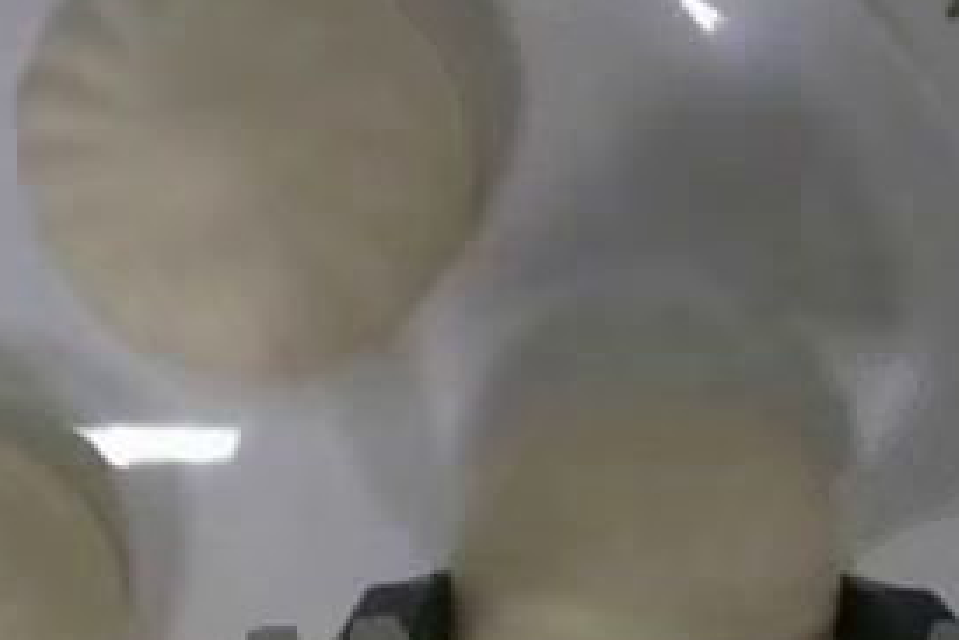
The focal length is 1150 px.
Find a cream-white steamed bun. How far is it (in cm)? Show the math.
Pixel: (246, 134)
Opposite edges: (23, 157), (477, 128)
Apparent size = √((477 − 23)² + (157 − 128)²) = 455 px
Actual size ≈ 8.2 cm
Depth = focal length × actual size / apparent size = 1150 × 8.2 / 455 = 20.7 cm
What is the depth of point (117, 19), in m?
0.203
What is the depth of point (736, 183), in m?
0.229
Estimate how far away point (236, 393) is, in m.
0.229
